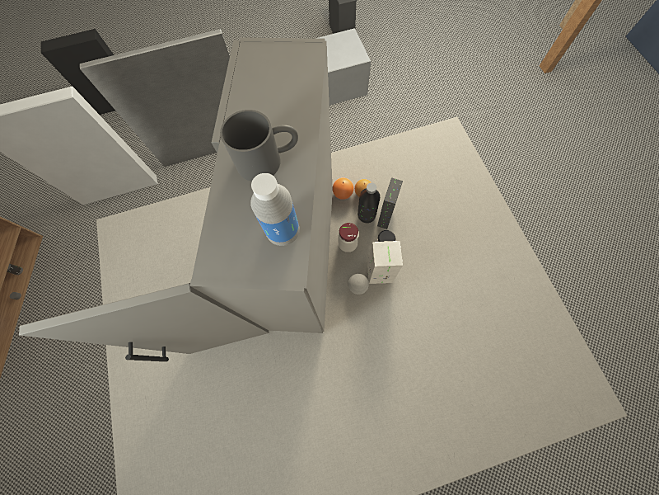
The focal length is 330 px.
In the depth comparison of the spot at 119,399 and the spot at 465,157, the closer one is the spot at 119,399.
The 3D distance between the spot at 339,195 and the mug seen at 250,135 comes to 613 mm.
From where the picture was taken, the bottle seen at 368,203 is about 1023 mm away.
The camera depth at the mug seen at 250,135 is 549 mm.
A straight line from the spot at 179,351 to the spot at 287,248 would be 627 mm long.
Seen from the camera, the spot at 356,100 lies further off than the spot at 179,351 by about 1546 mm.
